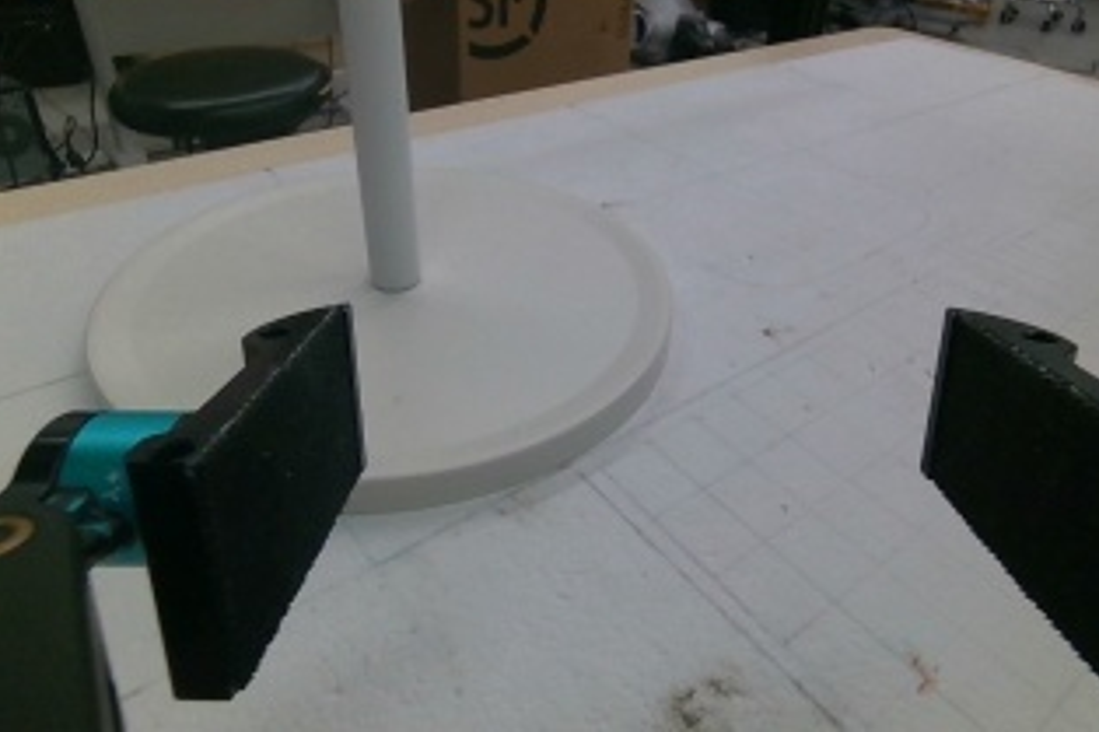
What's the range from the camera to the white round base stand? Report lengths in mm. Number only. 277
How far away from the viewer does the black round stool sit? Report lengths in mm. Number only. 989
